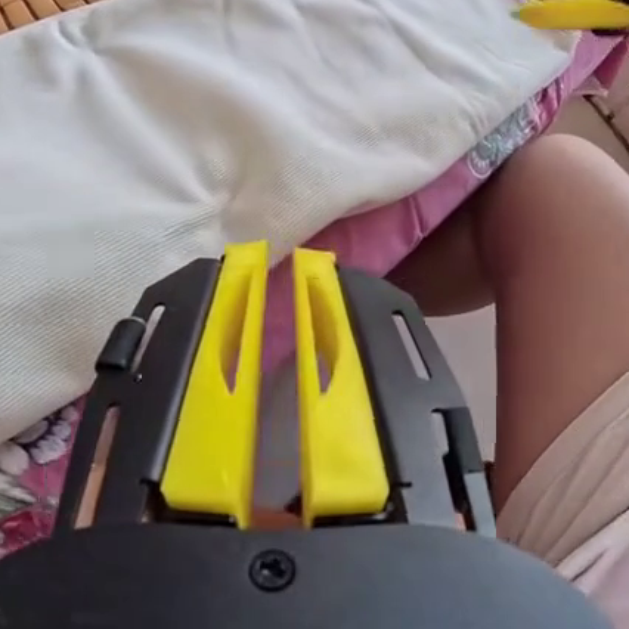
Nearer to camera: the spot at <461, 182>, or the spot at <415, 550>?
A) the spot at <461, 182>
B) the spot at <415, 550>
B
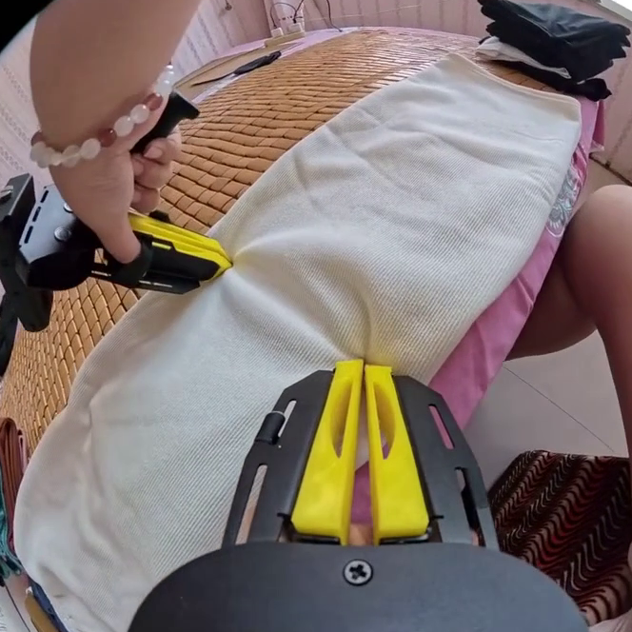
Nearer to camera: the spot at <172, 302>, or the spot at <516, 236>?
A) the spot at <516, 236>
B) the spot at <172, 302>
A
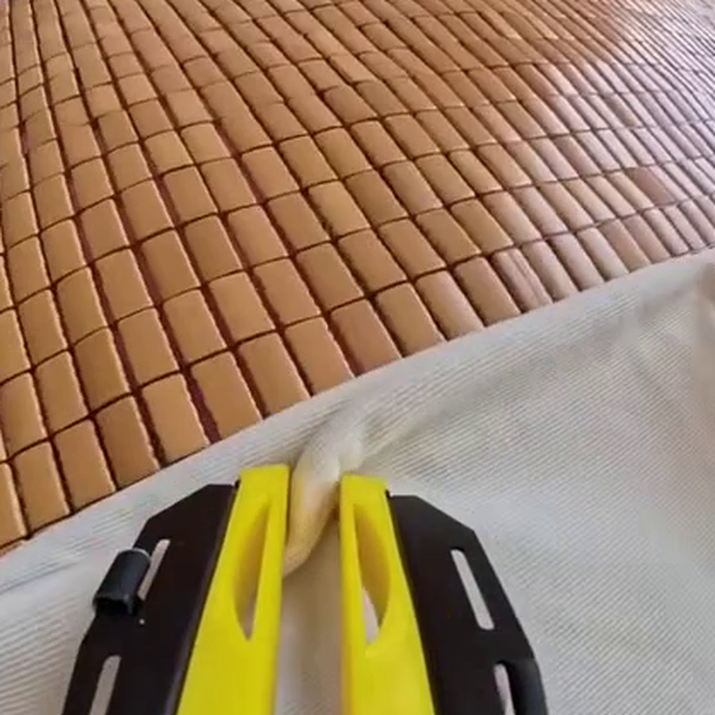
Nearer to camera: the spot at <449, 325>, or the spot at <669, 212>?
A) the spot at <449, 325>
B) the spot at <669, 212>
A
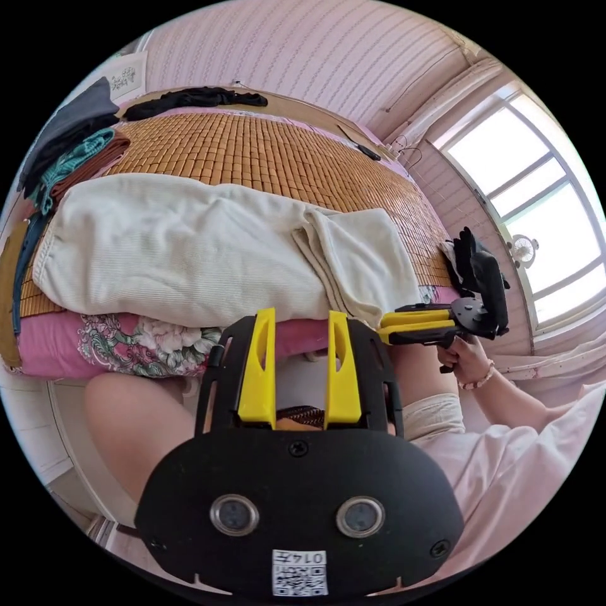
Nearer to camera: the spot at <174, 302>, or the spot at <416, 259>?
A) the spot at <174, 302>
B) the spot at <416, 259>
A
